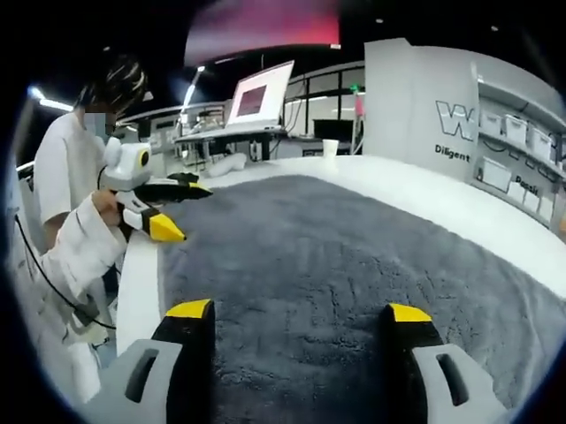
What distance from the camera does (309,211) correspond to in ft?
0.857

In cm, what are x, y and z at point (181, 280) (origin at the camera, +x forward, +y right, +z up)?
(13.2, -9.4, -5.1)

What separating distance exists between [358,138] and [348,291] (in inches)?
113.73

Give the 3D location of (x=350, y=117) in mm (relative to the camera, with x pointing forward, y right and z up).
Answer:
(3343, 1184, 2146)

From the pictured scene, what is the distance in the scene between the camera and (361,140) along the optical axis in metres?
2.522

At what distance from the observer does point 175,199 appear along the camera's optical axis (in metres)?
0.291

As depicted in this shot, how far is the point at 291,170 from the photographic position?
1.722 ft

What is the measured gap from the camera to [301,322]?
10.7cm

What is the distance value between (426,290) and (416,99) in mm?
2904

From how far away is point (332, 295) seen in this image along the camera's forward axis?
0.418ft

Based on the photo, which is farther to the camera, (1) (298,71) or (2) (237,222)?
(1) (298,71)

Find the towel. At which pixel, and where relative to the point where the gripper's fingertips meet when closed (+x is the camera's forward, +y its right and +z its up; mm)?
(327, 265), offset (32, 19, 15)

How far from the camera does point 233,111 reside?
67.9 cm

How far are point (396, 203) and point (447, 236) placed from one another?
12.6 cm

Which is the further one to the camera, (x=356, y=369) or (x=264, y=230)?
(x=264, y=230)

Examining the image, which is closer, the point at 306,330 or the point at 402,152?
the point at 306,330

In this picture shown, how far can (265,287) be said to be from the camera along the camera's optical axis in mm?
135

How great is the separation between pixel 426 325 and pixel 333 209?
0.709 ft
